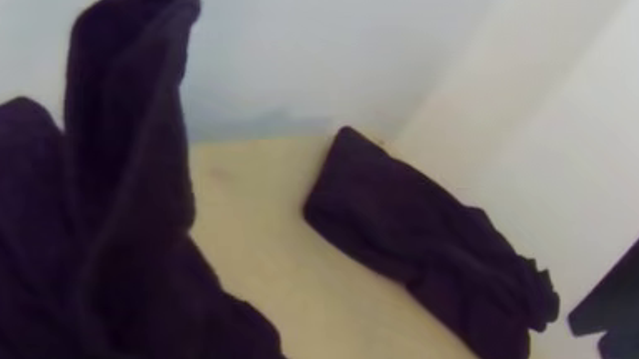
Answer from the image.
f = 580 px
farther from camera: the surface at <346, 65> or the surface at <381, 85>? surface at <381, 85>
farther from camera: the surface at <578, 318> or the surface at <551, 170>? surface at <551, 170>
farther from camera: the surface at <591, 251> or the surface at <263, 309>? surface at <591, 251>
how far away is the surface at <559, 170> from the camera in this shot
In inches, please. 70.7
